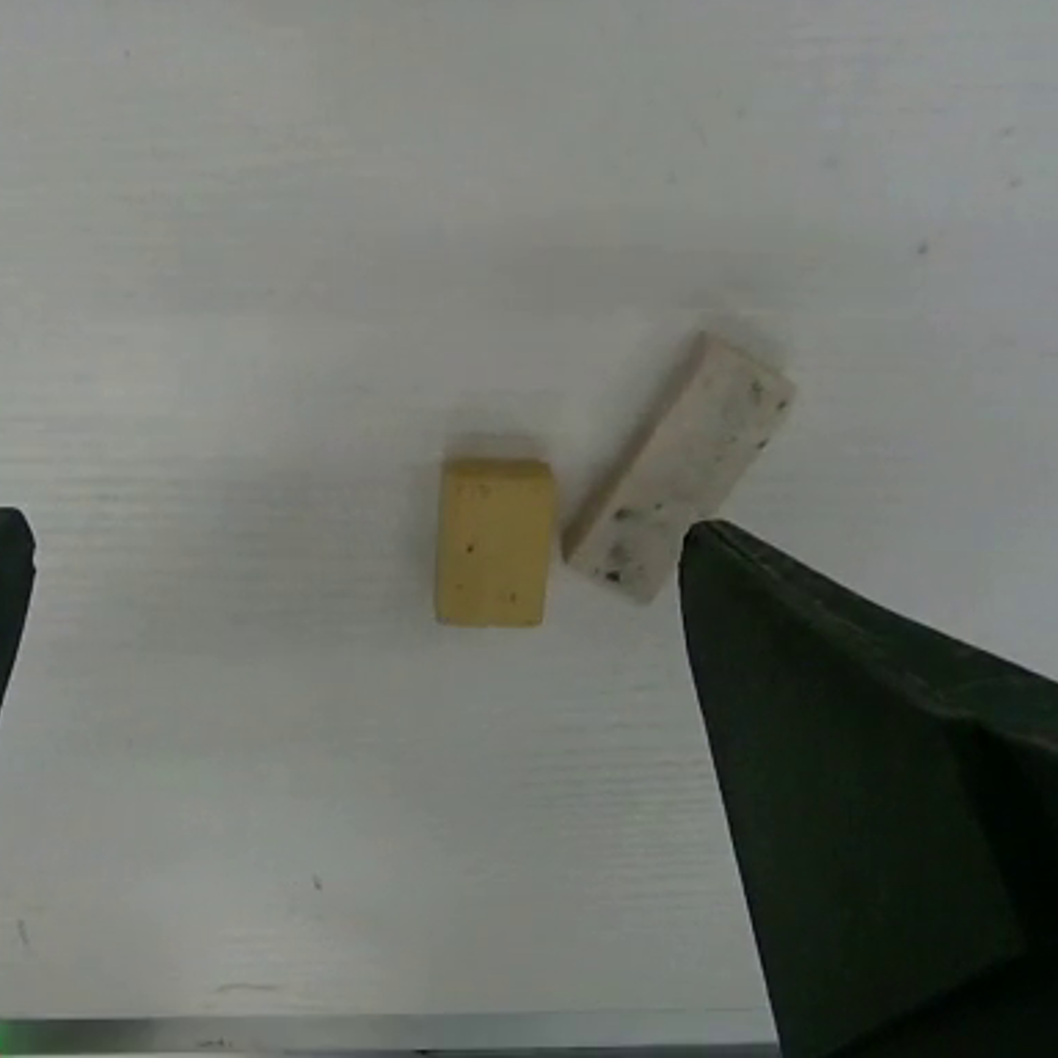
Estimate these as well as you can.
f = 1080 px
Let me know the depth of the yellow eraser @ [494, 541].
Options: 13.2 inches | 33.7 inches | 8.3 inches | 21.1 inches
8.3 inches
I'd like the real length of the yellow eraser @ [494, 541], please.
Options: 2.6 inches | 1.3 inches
1.3 inches
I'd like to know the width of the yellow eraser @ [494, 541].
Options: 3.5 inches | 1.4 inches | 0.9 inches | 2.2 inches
0.9 inches
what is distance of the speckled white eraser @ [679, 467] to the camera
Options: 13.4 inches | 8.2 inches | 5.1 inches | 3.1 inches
8.2 inches
